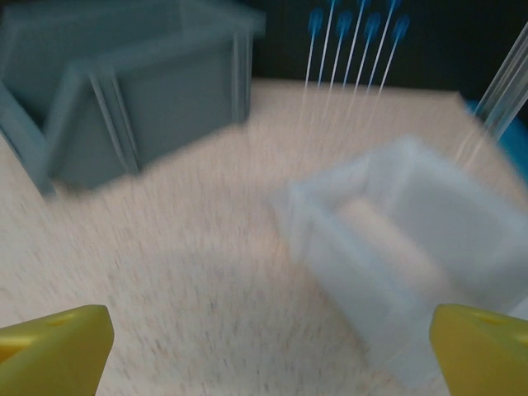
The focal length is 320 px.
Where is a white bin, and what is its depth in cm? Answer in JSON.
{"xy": [424, 239], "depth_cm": 27.7}
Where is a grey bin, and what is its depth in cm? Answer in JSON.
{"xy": [110, 84], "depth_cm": 25.0}
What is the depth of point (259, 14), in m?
0.41
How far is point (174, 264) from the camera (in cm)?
25.6
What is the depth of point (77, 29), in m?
0.33
